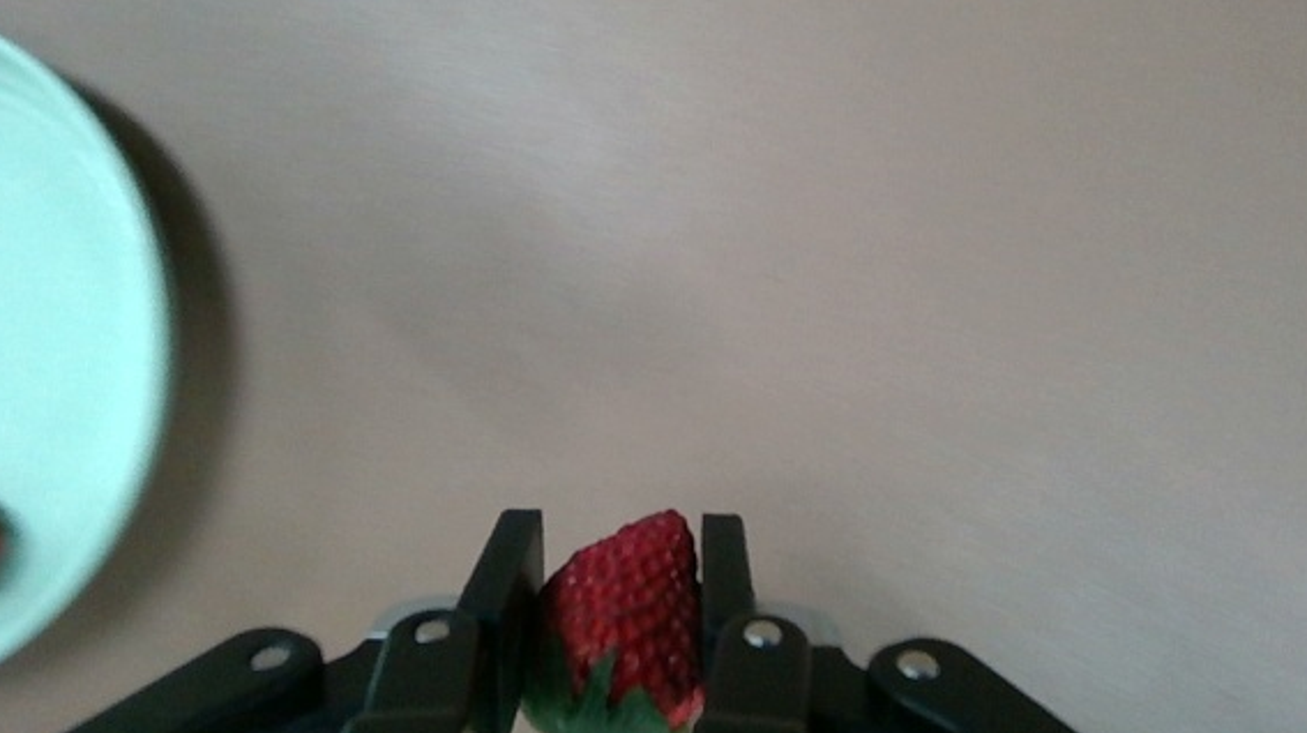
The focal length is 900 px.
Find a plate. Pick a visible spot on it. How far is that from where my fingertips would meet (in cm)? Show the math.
Where the fingertips would meet: pixel (619, 599), depth: about 16.4 cm
Plate: pixel (38, 390), depth: about 26.2 cm
Forward = object depth - fingertip depth = 26.2 - 16.4 = 9.8 cm
Right of the fingertips: about -17.8 cm
Down from the fingertips: about -2.4 cm
Distance = sqrt(forward^2 + right^2 + down^2) = sqrt(9.8^2 + (-17.8)^2 + (-2.4)^2) = 20.5 cm
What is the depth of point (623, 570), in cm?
14.0
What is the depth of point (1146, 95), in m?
0.246
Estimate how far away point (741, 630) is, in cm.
11.9
